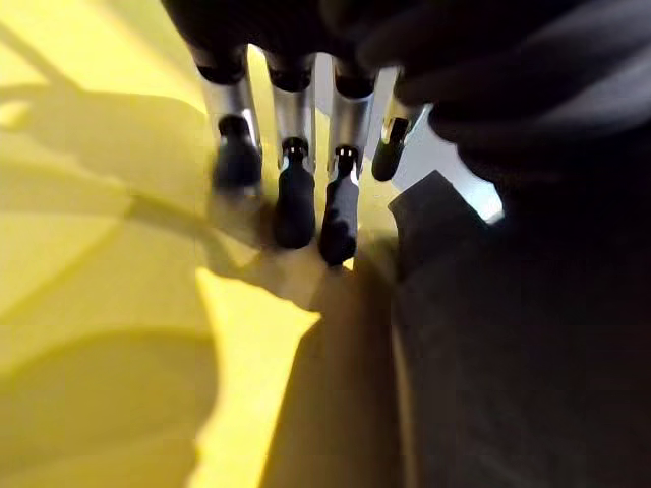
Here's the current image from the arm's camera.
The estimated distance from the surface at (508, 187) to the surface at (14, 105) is fourteen centimetres.
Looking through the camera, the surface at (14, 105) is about nine centimetres away.
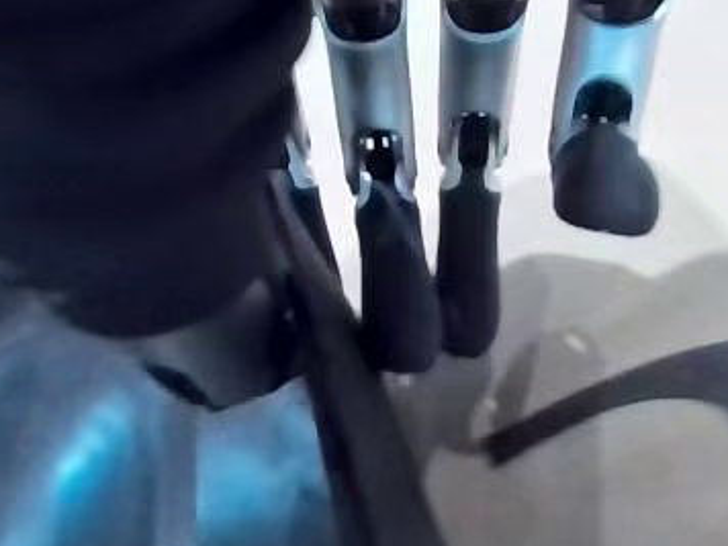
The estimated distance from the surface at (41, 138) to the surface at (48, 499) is nine centimetres.
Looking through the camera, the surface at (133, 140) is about six centimetres away.
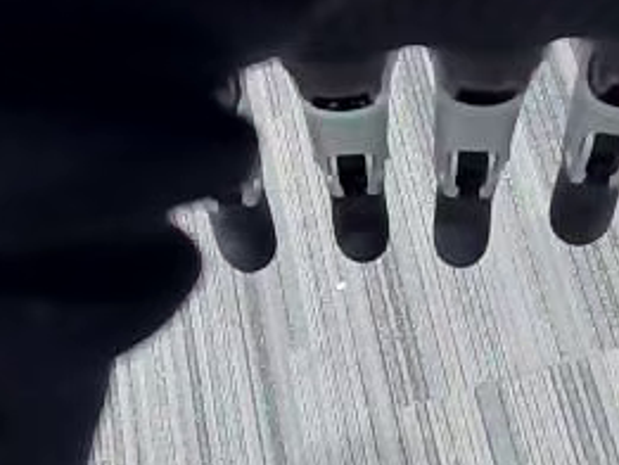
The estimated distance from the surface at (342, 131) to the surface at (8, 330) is ten centimetres.
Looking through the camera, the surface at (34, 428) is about seven centimetres away.
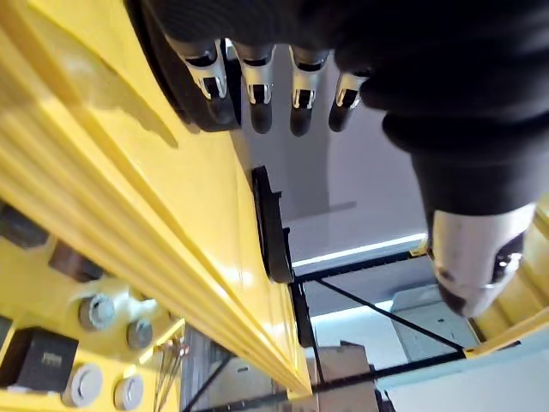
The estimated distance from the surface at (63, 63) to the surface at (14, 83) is two centimetres.
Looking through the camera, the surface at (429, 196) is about thirteen centimetres away.
